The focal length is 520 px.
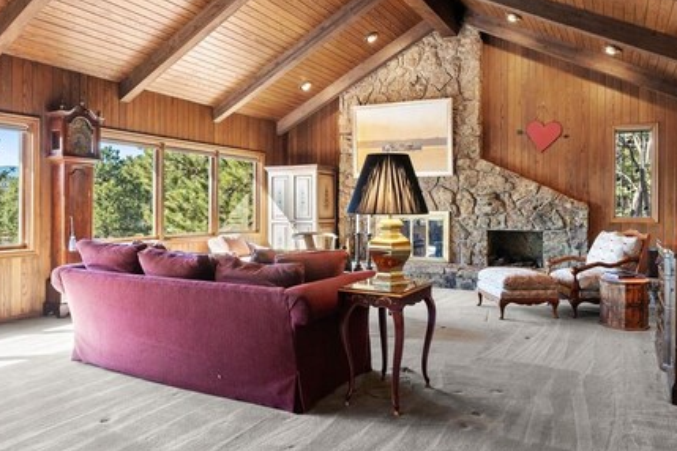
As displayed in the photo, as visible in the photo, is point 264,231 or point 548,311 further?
point 264,231

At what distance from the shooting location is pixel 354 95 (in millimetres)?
8736

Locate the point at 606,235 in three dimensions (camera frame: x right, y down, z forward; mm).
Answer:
(3118, 115, 5925)

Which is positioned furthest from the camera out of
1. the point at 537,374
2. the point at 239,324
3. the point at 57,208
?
the point at 57,208

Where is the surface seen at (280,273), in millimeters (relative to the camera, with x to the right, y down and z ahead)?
(-347, 286, 3168)

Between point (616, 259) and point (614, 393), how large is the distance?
8.87ft

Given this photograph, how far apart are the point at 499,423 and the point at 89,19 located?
5.34m

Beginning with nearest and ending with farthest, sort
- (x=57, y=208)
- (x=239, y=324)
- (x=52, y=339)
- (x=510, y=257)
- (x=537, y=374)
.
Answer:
(x=239, y=324), (x=537, y=374), (x=52, y=339), (x=57, y=208), (x=510, y=257)

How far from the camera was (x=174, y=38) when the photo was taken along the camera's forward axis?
20.1 feet

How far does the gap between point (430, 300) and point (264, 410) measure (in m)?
1.23

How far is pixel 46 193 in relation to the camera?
19.2ft

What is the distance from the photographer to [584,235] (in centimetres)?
705

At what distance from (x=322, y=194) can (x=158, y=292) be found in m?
5.48

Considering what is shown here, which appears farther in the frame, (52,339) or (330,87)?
(330,87)

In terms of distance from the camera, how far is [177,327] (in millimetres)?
3439

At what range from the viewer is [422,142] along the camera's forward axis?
816cm

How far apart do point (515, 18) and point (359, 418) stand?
18.5ft

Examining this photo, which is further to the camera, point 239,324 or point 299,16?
point 299,16

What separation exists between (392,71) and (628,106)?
3.56 meters

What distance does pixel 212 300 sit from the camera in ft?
10.6

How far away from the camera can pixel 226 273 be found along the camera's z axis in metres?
3.32

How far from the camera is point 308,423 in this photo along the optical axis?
2948 mm

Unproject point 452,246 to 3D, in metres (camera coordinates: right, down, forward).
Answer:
(1.75, 0.32, 7.93)
